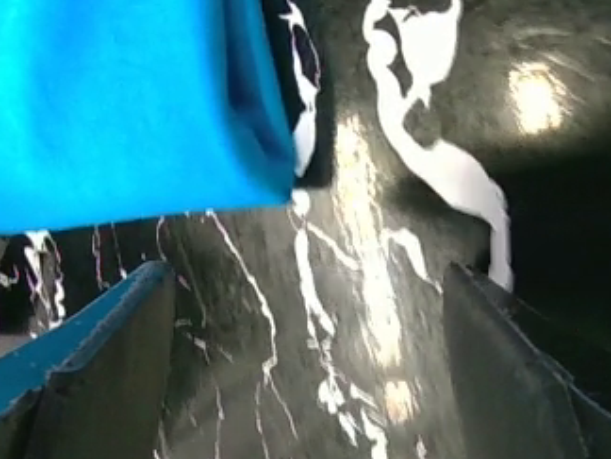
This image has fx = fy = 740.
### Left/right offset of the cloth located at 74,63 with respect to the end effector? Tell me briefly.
That's 57 millimeters left.

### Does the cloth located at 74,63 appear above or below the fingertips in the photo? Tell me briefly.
In the photo, the cloth located at 74,63 is above the fingertips.

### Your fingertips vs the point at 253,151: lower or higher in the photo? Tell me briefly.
In the photo, the fingertips appear lower than the point at 253,151.

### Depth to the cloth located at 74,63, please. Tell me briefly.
It's about 180 millimeters away.

